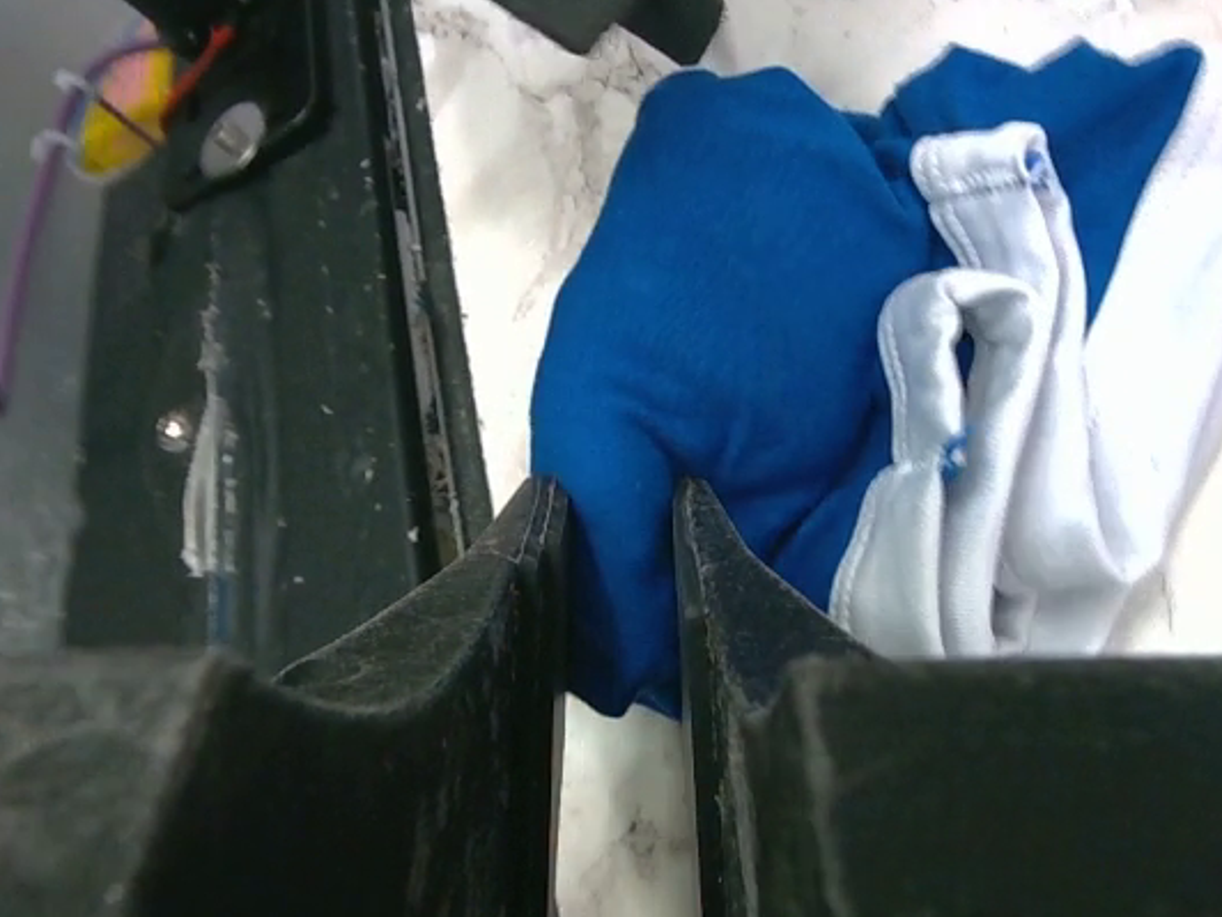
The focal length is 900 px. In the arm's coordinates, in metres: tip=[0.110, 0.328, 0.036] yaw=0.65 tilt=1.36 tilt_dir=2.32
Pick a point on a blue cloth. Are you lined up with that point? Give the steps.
Blue cloth: at (763, 219)
Where the gripper would land if it went straight down: (626, 503)
Error right in the image ≈ 0.033 m
Error up in the image ≈ 0.037 m
Image right, in the arm's axes = (cos(yaw), sin(yaw)) = (cos(0.65), sin(0.65)) = (0.796, 0.605)
Image up, in the arm's axes = (-sin(yaw), cos(yaw)) = (-0.605, 0.796)
Move = error right × image right + error up × image up = 0.033 × (0.796, 0.605) + 0.037 × (-0.605, 0.796) = (0.004, 0.049) m
Goal = tip + move = (0.110, 0.328) + (0.004, 0.049) = (0.114, 0.377) m
Length of the move = √(0.004² + 0.049²) = 0.049 m
Lined up (within 0.02 m)? 0.049 ≥ 0.02, so no
